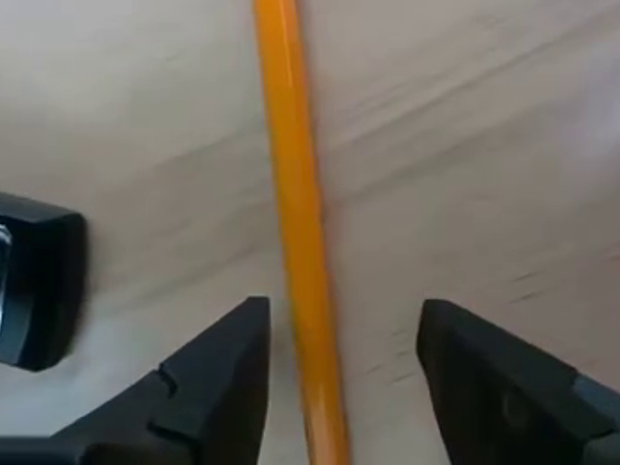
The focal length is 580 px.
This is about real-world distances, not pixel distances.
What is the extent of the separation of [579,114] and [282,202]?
5.2cm

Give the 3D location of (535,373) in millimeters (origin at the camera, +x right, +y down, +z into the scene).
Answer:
(29, 18, 74)

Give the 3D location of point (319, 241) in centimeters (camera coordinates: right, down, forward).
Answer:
(0.2, 0.2, 10.4)

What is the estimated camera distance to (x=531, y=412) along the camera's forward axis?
0.068m

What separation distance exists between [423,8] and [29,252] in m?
0.081

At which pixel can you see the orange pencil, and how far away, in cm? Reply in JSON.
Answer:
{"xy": [298, 221], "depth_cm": 10.3}

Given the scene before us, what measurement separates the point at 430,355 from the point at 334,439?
24 millimetres

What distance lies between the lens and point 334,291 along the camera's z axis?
4.16 inches

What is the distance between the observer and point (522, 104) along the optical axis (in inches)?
3.80

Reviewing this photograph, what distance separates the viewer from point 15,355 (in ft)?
0.346

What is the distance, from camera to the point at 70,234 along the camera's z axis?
0.107 meters

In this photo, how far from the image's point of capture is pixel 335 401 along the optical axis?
10.7 centimetres

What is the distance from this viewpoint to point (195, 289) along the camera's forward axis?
4.32 inches

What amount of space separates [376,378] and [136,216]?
0.054 meters

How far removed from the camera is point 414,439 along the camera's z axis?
108mm
